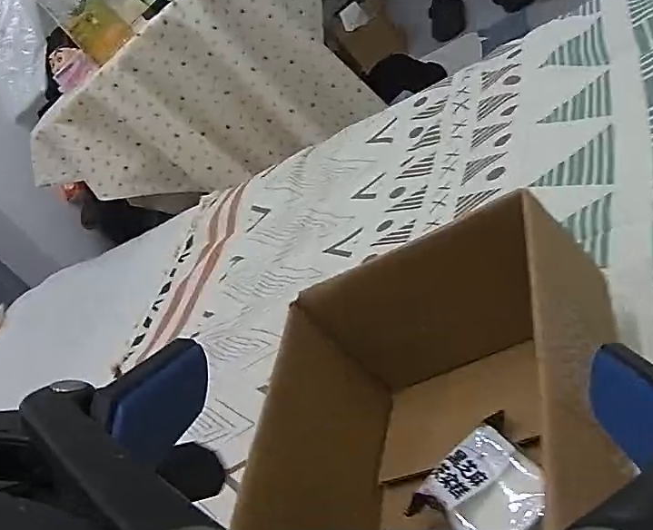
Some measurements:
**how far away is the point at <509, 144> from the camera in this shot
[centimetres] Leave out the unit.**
54.8

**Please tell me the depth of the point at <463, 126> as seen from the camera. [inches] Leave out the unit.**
24.8

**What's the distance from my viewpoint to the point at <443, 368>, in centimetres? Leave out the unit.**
39.7

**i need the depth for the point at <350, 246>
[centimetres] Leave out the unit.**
62.6

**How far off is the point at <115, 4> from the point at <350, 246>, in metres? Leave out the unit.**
0.869

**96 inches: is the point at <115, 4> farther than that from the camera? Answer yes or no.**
no

